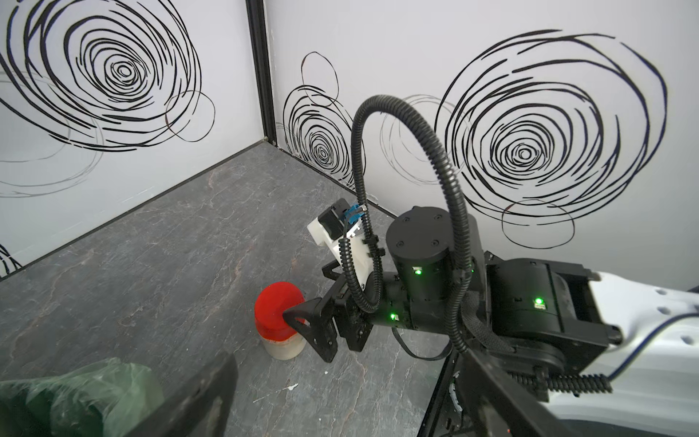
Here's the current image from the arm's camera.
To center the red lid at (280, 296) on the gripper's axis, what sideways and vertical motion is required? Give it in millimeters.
left 92 millimetres, down 151 millimetres
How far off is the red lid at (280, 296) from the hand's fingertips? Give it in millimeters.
263 millimetres
